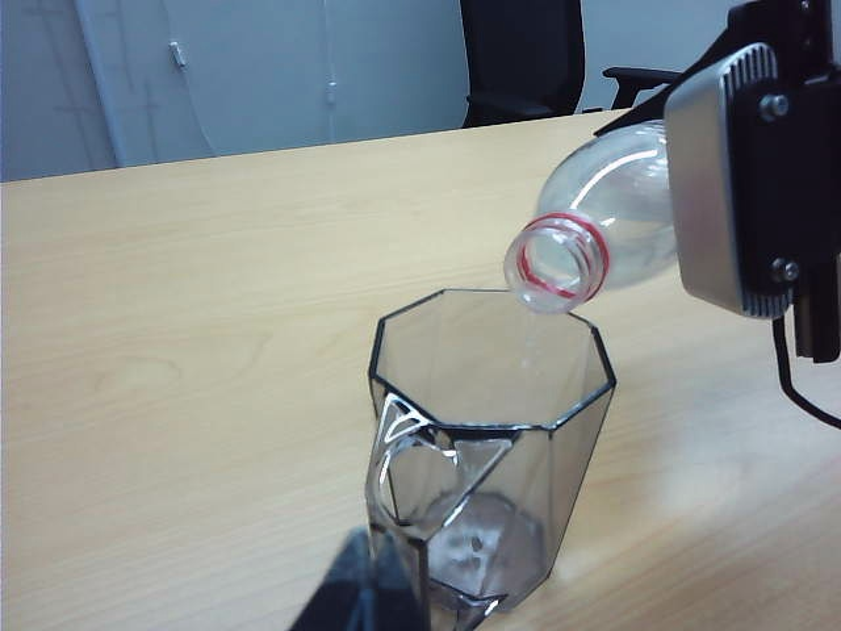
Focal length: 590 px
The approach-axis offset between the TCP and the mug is 6 centimeters.
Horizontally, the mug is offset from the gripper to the right.
